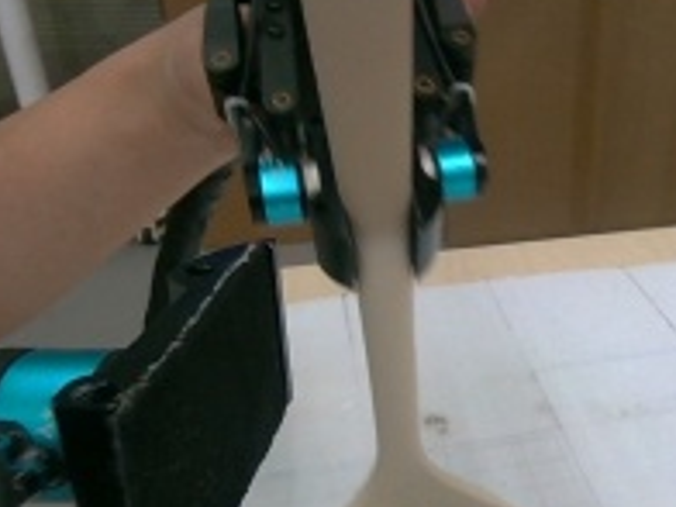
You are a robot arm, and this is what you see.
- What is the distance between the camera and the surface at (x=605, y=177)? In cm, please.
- Looks like 203.0cm.
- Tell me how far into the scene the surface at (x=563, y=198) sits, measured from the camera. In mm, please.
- 2047mm from the camera.
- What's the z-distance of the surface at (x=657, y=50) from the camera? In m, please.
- Approximately 1.868m.
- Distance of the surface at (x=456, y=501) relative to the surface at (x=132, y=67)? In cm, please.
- approx 21.2cm
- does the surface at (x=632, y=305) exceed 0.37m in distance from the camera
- Yep
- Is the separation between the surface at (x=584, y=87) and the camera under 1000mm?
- Nope
